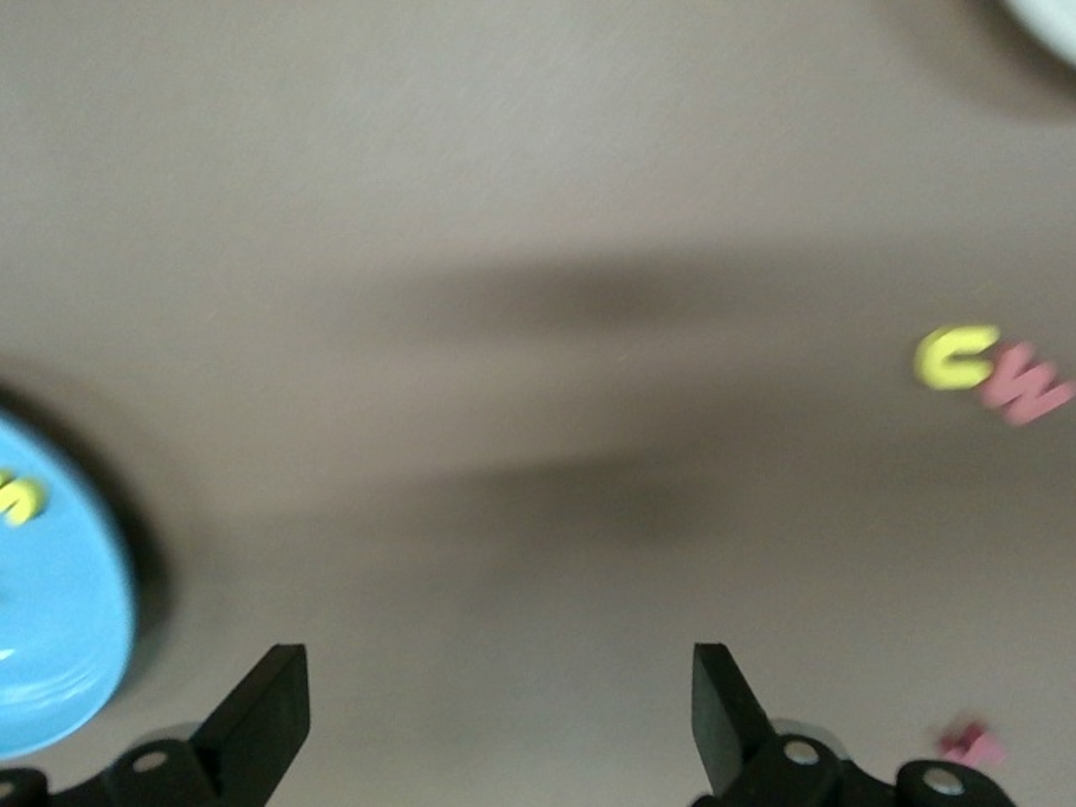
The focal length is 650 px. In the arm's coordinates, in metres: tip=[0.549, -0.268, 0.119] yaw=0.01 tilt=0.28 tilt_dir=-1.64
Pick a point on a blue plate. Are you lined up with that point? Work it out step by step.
Blue plate: at (59, 639)
Where the gripper would land: (524, 448)
Gap right in the image ≈ -0.225 m
Gap up in the image ≈ -0.093 m
Image right, in the arm's axes = (cos(yaw), sin(yaw)) = (cos(0.01), sin(0.01)) = (1.000, 0.010)
Image up, in the arm's axes = (-sin(yaw), cos(yaw)) = (-0.010, 1.000)
Move = gap right × image right + gap up × image up = -0.225 × (1.000, 0.010) + (-0.093) × (-0.010, 1.000) = (-0.224, -0.095) m
Goal = tip + move = (0.549, -0.268) + (-0.224, -0.095) = (0.325, -0.363) m
Length of the move = √((-0.224)² + (-0.095)²) = 0.243 m
Lined up (within 0.02 m)? 0.243 ≥ 0.02, so no
